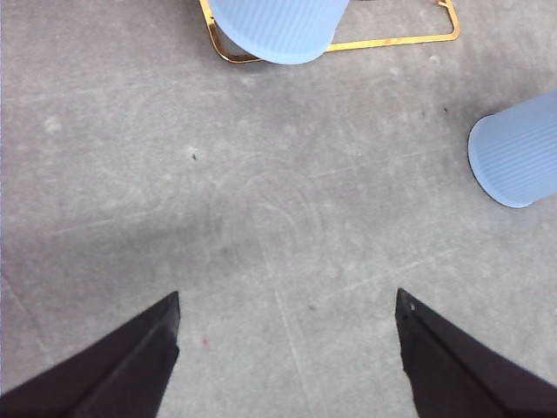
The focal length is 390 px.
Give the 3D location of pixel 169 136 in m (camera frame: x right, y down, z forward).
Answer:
(-0.076, -0.046, 0.251)

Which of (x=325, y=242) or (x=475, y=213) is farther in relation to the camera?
(x=475, y=213)

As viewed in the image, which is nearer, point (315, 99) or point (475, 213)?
point (315, 99)

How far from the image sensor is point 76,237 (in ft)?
0.718

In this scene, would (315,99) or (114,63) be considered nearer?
(114,63)

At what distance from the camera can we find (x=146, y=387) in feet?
0.319

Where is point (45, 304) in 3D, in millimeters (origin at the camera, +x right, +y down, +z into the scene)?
(-127, 50, 206)

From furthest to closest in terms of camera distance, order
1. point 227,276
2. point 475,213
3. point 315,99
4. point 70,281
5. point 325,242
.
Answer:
point 475,213
point 315,99
point 325,242
point 227,276
point 70,281

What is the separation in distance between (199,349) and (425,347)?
0.159m

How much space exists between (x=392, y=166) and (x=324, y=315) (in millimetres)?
126

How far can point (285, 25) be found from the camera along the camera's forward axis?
0.718 ft

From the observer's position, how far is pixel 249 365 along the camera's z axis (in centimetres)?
23.4

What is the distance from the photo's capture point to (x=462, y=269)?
0.305 m

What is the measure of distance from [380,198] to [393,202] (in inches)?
0.44

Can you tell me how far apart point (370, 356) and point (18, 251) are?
21.6cm

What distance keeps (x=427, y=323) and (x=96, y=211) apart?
19.2 centimetres

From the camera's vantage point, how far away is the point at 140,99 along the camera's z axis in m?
0.250

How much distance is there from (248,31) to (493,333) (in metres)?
0.274

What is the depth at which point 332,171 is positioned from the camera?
28.7 cm

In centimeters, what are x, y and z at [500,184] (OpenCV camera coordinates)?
(17.1, -2.0, 32.2)

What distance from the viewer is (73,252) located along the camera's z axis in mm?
217

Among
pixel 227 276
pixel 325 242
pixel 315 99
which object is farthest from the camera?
pixel 315 99

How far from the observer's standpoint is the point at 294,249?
262 millimetres
